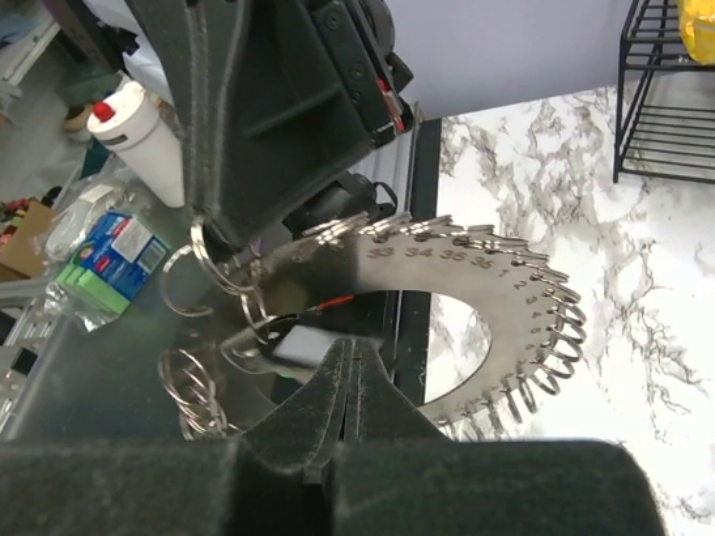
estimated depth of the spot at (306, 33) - 7 in
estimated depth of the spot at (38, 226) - 75 in
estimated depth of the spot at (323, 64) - 7 in
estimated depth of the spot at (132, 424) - 23 in
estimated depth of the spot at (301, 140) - 7 in
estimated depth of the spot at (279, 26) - 7 in
